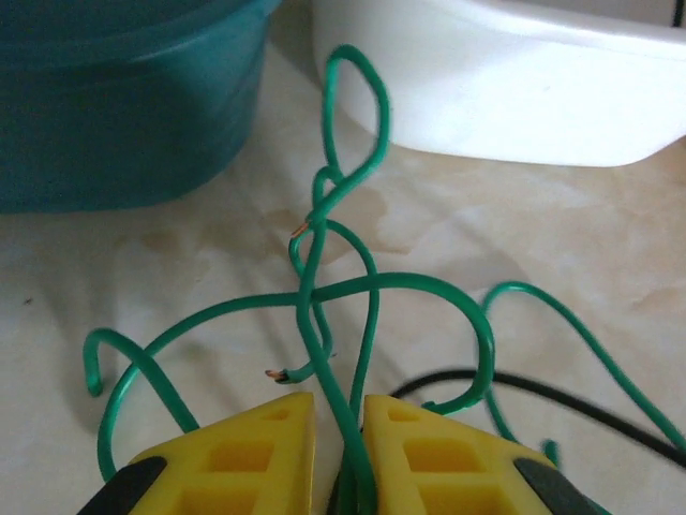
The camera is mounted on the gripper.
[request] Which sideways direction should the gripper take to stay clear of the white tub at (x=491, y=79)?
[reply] left
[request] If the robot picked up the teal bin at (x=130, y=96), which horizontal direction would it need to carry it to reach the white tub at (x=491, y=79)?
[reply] right
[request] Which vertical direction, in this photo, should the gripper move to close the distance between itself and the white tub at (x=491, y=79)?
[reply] up
